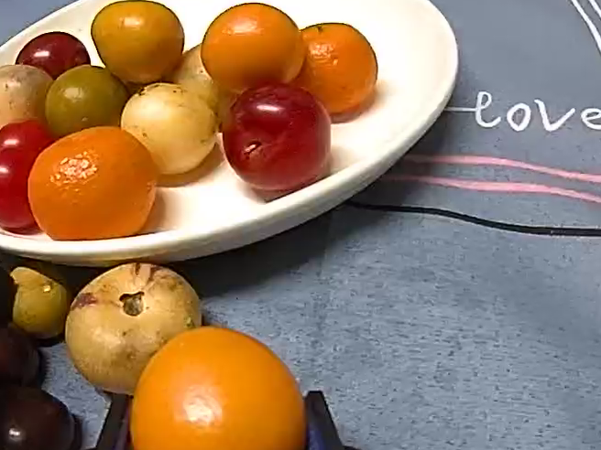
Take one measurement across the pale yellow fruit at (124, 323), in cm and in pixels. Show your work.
Physical span ≈ 4.0 cm
Edges: (78, 369), (175, 273)
Span in pixels = √((175 - 78)² + (369 - 273)²) = 136 px
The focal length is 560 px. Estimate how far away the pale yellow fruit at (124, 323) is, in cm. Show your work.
Depth = focal length · physical span / span in pixels = 560 · 4.0 / 136 = 16.5 cm
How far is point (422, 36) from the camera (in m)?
0.235
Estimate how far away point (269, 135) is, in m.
0.186
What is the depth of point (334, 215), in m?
0.201
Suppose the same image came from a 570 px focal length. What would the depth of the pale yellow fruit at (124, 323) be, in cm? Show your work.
Depth = focal length · physical span / span in pixels = 570 · 4.0 / 136 = 16.8 cm
